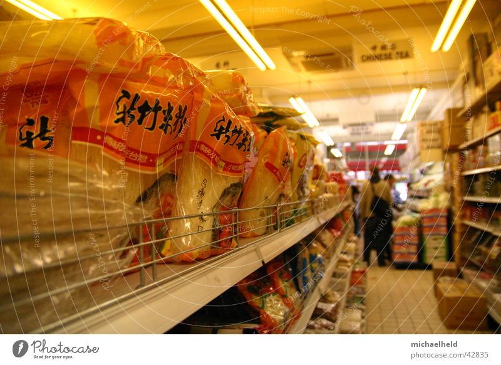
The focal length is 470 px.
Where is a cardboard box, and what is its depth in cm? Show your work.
Pixel: (461, 305)
Opposite edges: (437, 281), (485, 328)
Span in the image = sqrt((485 - 437)**2 + (328 - 281)**2) = 67 px
Real span ~ 48.1 cm
Distance = focal length * real span / span in the image = 470 * 48.1 / 67 = 337.4 cm
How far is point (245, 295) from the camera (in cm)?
158.7
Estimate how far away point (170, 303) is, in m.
1.099
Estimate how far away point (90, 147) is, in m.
1.134
